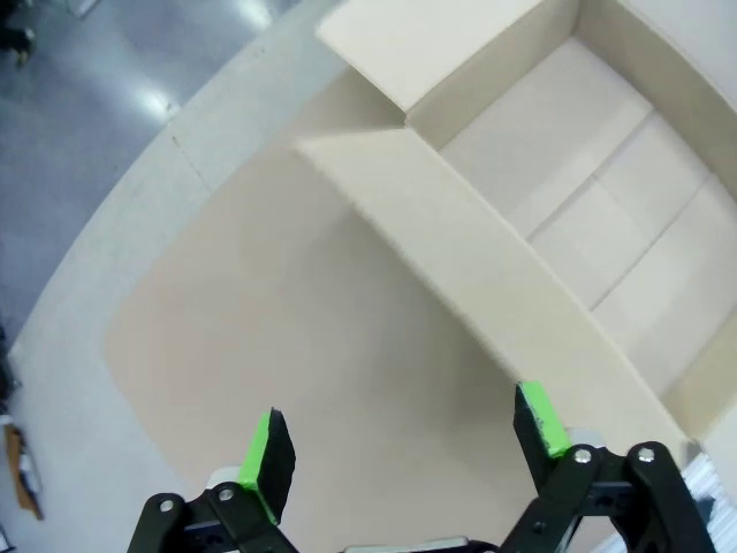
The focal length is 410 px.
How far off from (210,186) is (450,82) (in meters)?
1.299

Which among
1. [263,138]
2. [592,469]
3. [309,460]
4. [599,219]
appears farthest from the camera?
[263,138]

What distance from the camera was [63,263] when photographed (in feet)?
5.042

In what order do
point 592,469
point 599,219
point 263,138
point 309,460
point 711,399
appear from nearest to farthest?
point 592,469, point 711,399, point 599,219, point 309,460, point 263,138

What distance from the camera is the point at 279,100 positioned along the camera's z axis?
138.5cm

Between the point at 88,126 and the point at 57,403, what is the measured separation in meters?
1.341

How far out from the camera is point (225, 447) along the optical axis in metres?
0.448

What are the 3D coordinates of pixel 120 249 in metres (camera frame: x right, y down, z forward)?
(-1.031, -0.184, 1.461)

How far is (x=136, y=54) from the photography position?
1553 millimetres

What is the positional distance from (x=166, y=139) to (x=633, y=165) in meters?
1.637

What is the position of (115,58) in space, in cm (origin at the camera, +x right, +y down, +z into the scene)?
(-132.7, -121.0, 158.6)

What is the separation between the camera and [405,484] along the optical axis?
15.94 inches

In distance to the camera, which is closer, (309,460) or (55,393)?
(309,460)

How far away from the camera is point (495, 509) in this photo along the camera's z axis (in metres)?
0.385

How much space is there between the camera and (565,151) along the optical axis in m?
0.383

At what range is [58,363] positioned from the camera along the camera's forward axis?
150.2cm

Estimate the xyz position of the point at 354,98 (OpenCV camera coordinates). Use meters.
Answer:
(-0.024, -0.220, 0.430)

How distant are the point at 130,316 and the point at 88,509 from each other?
1.684m

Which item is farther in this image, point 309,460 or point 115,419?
point 115,419

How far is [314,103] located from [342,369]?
0.299m

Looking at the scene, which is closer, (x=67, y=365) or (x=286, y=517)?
(x=286, y=517)

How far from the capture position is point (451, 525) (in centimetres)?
39.3

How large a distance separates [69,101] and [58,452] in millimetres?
1810
